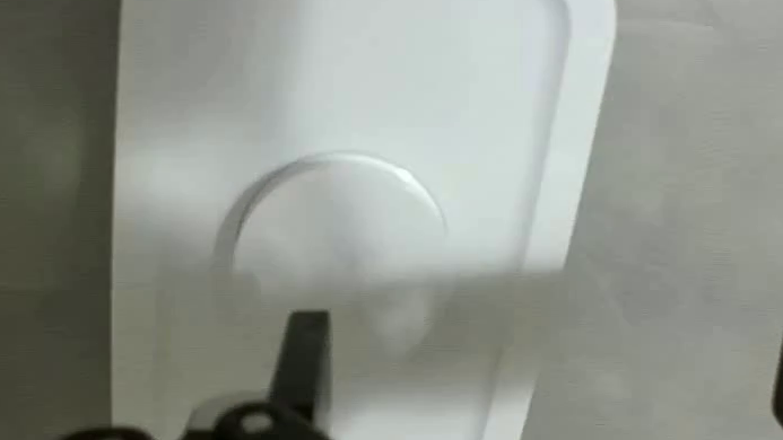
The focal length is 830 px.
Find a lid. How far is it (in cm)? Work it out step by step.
Position in the image: (429, 54)
Opposite edges: (115, 128), (574, 227)
Apparent size = √((574 - 115)² + (227 - 128)²) = 470 px
Actual size ≈ 10.6 cm
Depth = focal length × actual size / apparent size = 830 × 10.6 / 470 = 18.7 cm
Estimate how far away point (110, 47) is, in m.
0.206
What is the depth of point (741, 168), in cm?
23.4
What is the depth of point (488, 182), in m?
0.195
